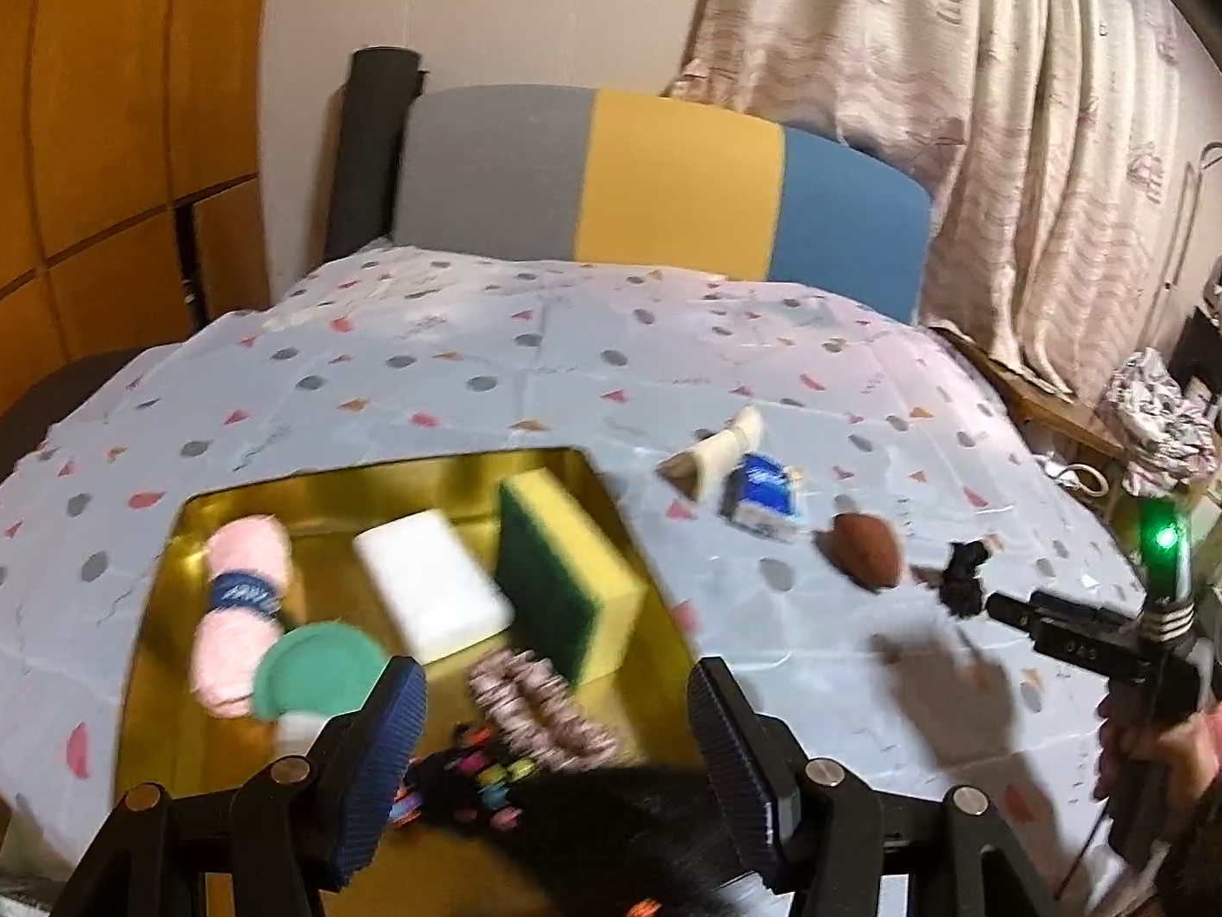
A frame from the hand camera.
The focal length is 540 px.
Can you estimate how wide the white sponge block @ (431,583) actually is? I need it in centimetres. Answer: 5.8 centimetres.
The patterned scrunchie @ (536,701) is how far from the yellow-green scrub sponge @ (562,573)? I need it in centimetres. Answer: 6.4 centimetres.
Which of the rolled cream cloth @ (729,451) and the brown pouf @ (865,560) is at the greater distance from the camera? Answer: The rolled cream cloth.
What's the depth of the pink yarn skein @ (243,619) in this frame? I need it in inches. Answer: 9.6 inches.
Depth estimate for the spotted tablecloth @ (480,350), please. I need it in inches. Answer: 22.1 inches.
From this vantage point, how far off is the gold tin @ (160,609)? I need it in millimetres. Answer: 239 millimetres.
